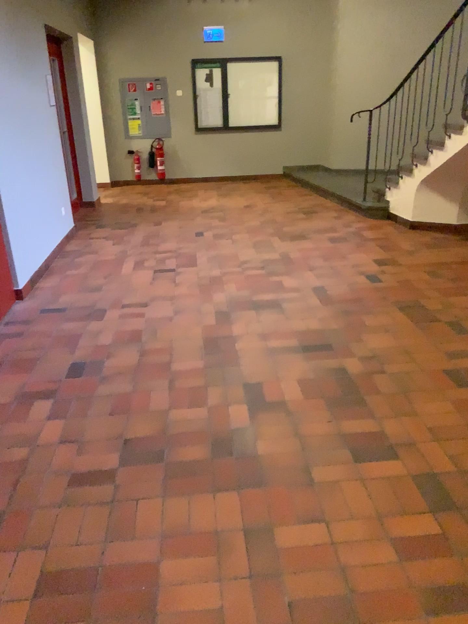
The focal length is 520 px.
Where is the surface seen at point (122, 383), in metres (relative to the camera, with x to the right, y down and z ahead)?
(-0.62, 0.44, 2.91)

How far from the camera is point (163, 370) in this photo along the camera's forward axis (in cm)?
303

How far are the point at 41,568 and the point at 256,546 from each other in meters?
0.74

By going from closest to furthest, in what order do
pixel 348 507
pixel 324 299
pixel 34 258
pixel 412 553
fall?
pixel 412 553 → pixel 348 507 → pixel 324 299 → pixel 34 258

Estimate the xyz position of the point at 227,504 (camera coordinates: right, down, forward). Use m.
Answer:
(-0.02, 0.78, 2.02)

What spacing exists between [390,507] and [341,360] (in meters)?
1.17

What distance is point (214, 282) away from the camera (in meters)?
4.37

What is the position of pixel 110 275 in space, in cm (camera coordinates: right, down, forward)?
(-110, -26, 461)

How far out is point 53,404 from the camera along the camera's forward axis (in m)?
2.71

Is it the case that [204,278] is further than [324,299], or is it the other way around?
[204,278]

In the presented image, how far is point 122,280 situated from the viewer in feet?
14.7

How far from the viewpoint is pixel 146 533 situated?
1.90 m

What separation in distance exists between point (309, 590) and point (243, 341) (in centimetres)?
182

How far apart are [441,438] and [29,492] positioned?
1.80 m

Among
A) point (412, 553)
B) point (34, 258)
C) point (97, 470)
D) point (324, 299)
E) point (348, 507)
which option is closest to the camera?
point (412, 553)

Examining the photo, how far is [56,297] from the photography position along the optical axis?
13.6 ft

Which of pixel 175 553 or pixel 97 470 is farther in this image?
pixel 97 470

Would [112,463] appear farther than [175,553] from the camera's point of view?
Yes

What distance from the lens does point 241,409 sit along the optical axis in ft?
8.65

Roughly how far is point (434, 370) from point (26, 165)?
11.7ft

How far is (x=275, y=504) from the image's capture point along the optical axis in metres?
2.01

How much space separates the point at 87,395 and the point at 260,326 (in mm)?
1268

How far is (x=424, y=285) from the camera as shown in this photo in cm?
417
